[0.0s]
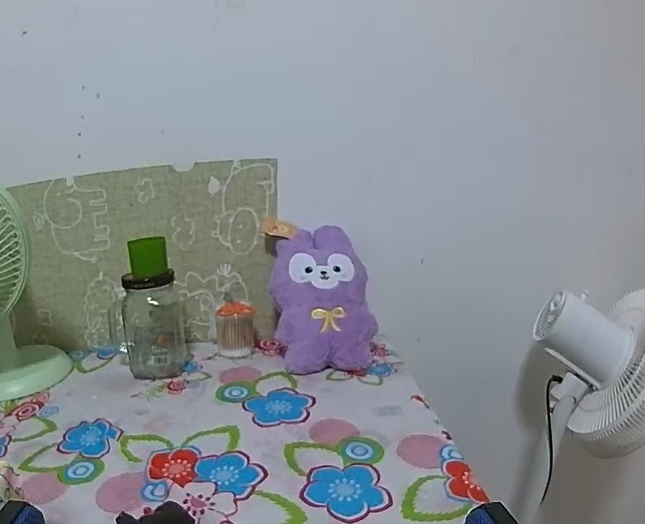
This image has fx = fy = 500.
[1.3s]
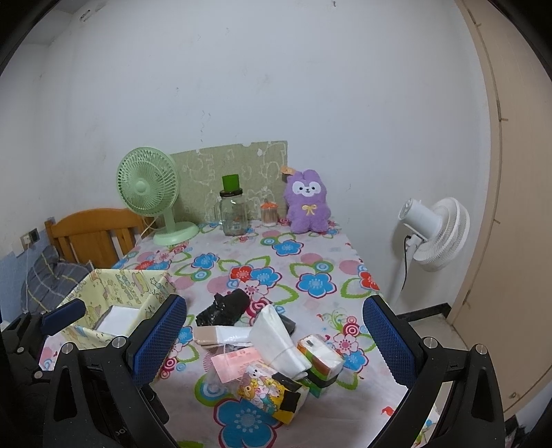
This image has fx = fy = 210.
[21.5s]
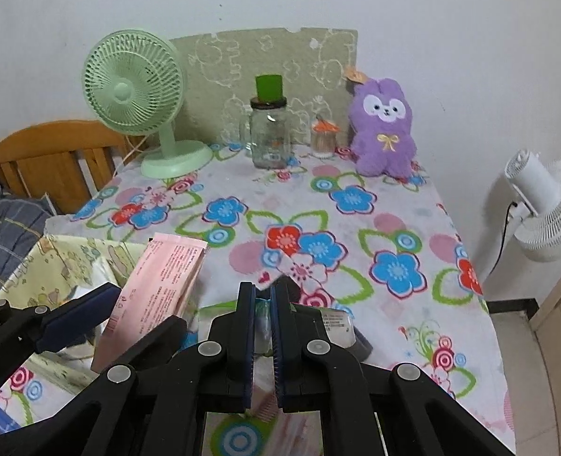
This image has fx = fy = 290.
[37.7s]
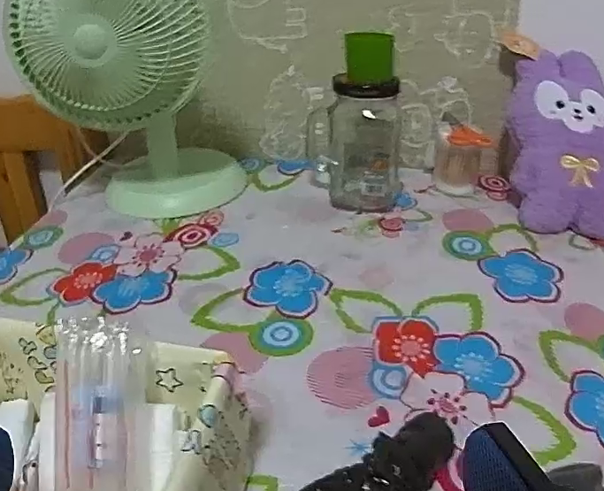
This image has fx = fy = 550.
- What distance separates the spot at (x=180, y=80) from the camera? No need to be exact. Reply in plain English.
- The z-distance from the camera to the spot at (x=180, y=80) is 496 mm.
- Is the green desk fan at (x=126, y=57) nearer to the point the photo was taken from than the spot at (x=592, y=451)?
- no
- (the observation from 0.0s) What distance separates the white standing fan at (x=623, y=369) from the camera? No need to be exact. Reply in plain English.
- The white standing fan at (x=623, y=369) appears at a camera distance of 661 mm.
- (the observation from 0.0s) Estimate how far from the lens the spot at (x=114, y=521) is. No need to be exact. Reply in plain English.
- Along the camera's viewing axis, the spot at (x=114, y=521) is 348 mm out.
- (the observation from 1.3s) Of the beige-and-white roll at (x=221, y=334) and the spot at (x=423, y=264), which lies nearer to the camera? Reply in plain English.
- Of the beige-and-white roll at (x=221, y=334) and the spot at (x=423, y=264), the lower depth value goes to the beige-and-white roll at (x=221, y=334).
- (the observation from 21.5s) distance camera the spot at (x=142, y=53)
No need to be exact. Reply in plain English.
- In camera coordinates, the spot at (x=142, y=53) has a depth of 383 mm.
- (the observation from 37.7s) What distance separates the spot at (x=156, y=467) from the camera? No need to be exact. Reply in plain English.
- The distance from the camera to the spot at (x=156, y=467) is 244 mm.
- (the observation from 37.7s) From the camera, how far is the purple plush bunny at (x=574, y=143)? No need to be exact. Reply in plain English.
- The purple plush bunny at (x=574, y=143) is at a depth of 529 mm.
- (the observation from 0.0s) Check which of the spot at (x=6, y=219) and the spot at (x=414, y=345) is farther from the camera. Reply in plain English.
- When the spot at (x=6, y=219) and the spot at (x=414, y=345) are compared by camera distance, the farther is the spot at (x=414, y=345).
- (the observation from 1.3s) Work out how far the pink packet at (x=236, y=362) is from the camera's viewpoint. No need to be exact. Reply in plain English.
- The camera depth at the pink packet at (x=236, y=362) is 233 mm.
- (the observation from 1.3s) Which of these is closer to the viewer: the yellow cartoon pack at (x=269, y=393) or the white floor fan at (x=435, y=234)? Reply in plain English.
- In the depth comparison of the yellow cartoon pack at (x=269, y=393) and the white floor fan at (x=435, y=234), the closer one is the yellow cartoon pack.
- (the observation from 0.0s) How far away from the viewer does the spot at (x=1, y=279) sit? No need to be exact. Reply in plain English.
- Measured from the camera, the spot at (x=1, y=279) is 520 mm away.
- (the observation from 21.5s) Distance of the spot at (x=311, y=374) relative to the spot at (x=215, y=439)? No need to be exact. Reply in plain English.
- The distance from the spot at (x=215, y=439) to the spot at (x=311, y=374) is 208 mm.
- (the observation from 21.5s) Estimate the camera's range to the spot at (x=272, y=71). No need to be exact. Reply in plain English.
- The spot at (x=272, y=71) has a depth from the camera of 590 mm.
